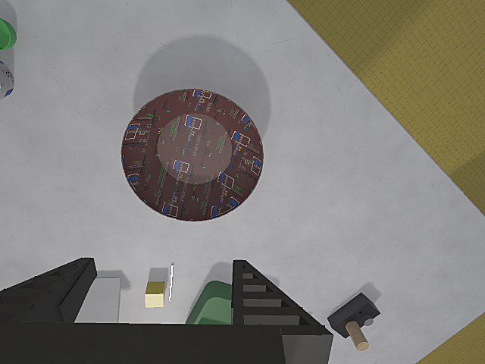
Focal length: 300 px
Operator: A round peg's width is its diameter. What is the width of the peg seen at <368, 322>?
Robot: 1.7 cm
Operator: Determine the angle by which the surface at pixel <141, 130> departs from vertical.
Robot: 40°
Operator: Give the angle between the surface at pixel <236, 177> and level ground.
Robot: 46°
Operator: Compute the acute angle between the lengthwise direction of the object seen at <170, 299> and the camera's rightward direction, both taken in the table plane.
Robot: 81°
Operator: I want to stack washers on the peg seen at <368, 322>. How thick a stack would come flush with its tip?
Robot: 1.0 cm
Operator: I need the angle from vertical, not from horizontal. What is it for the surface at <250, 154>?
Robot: 40°
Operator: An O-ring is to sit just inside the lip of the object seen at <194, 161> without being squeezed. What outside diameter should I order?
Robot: 15.9 cm
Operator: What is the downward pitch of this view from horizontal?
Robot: 65°
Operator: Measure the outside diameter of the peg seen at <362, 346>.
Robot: 2.1 cm
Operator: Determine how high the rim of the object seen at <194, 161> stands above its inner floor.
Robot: 4.0 cm
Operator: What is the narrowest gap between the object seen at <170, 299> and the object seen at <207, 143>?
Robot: 11.0 cm
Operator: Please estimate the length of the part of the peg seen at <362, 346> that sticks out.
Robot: 4.1 cm
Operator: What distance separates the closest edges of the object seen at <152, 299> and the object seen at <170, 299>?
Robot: 0.6 cm
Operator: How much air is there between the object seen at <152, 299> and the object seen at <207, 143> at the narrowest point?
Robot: 13.9 cm
